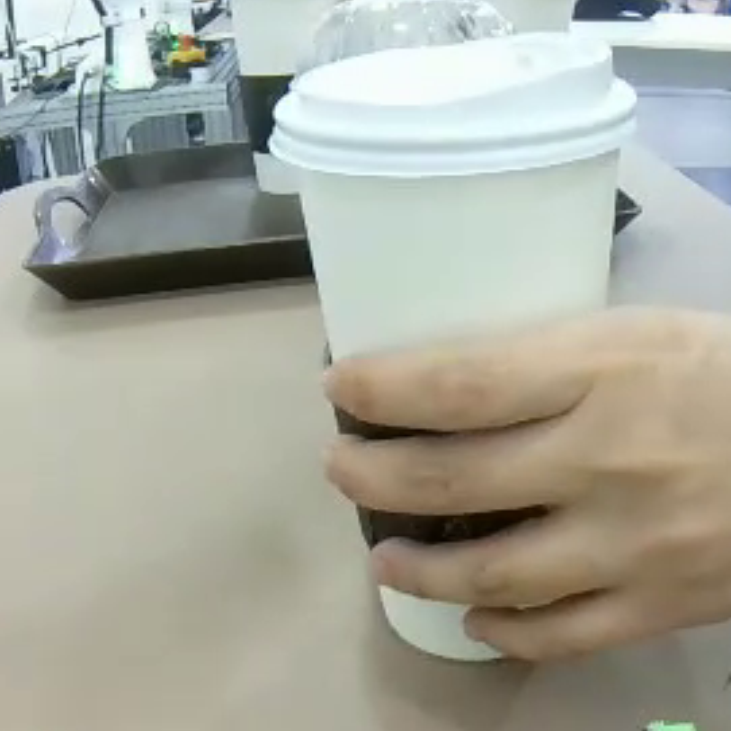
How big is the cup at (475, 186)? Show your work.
True size: about 7.5 cm
Endpoints: (305, 214), (617, 163)
Apparent size = sqrt((617 - 305)^2 + (214 - 163)^2) = 316 px
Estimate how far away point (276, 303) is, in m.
0.543
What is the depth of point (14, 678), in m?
0.282
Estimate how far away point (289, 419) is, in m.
0.426
